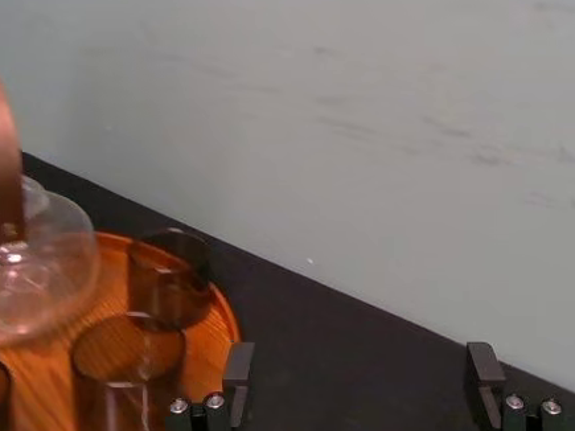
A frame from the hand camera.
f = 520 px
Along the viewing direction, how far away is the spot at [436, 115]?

~41.7 cm

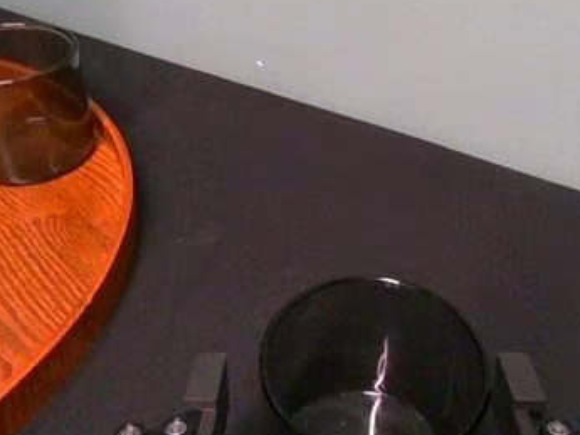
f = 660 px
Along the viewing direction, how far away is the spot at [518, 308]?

~27.9 cm

